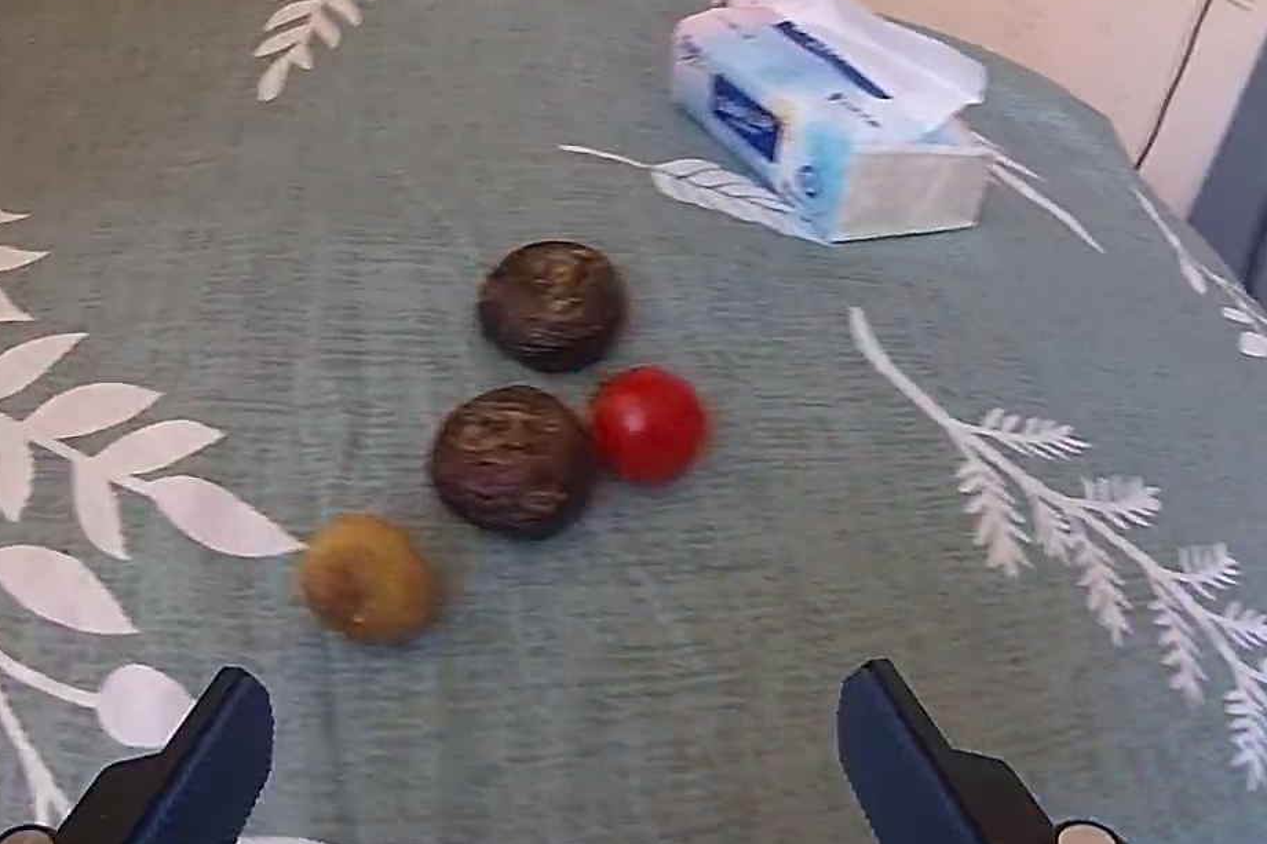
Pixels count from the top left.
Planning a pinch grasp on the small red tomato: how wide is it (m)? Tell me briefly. Somewhere near 0.030 metres.
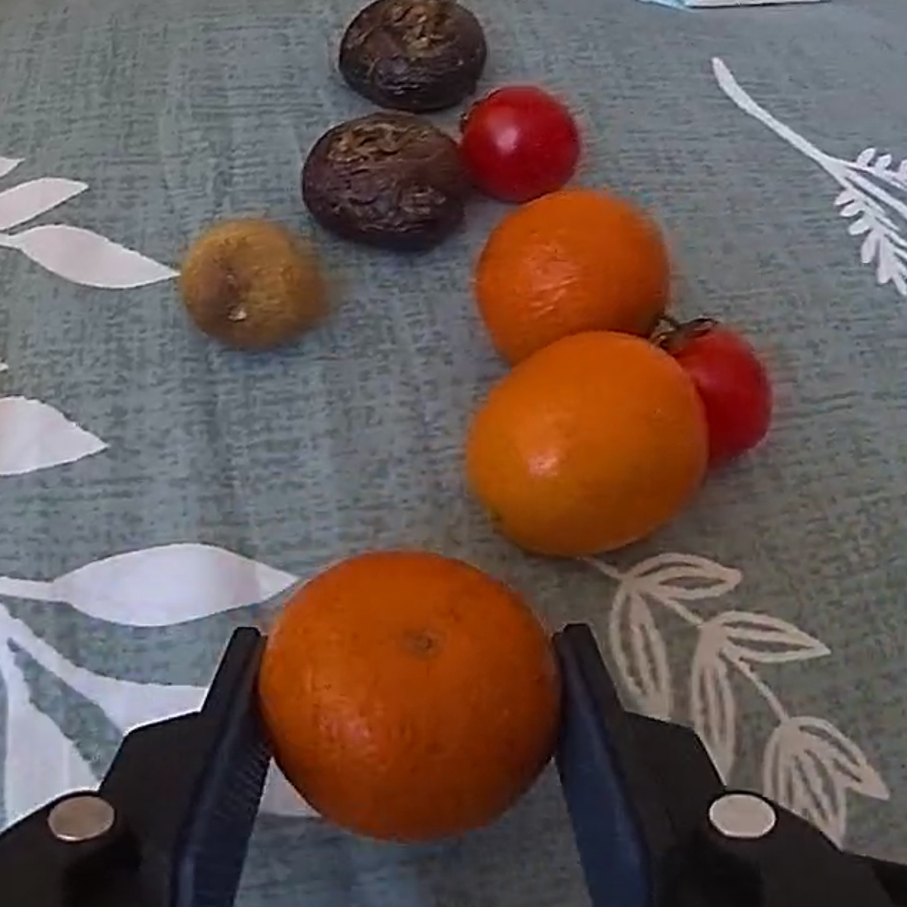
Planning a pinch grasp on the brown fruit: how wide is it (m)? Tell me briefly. Somewhere near 0.028 metres.
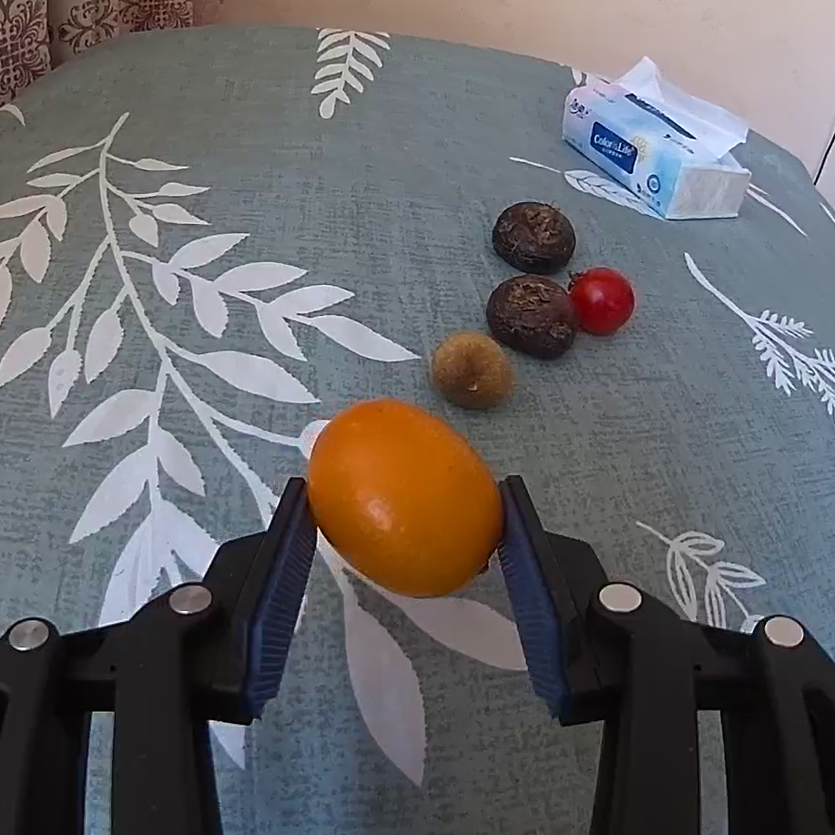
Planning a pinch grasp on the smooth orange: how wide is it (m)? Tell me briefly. Somewhere near 0.043 metres.
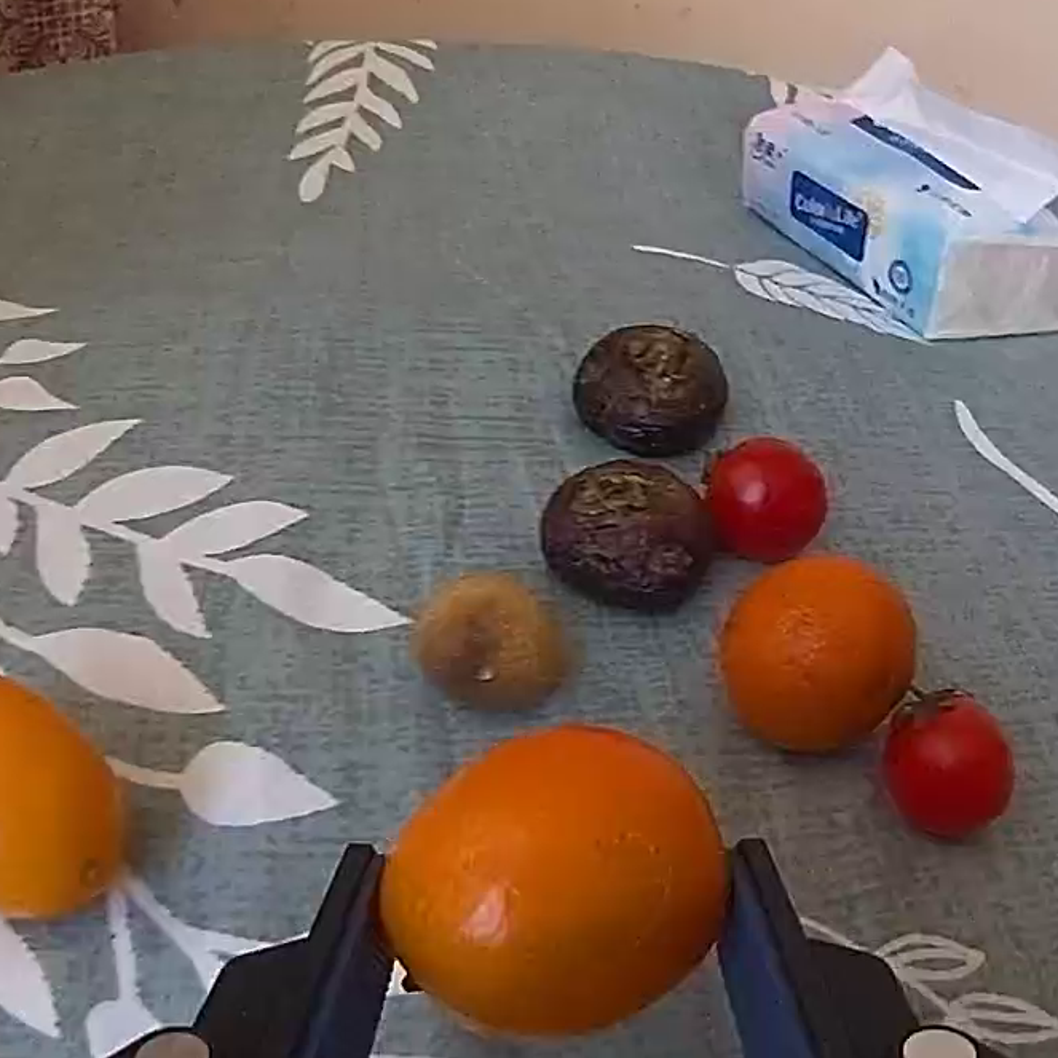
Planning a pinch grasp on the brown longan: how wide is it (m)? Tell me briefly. Somewhere near 0.029 metres.
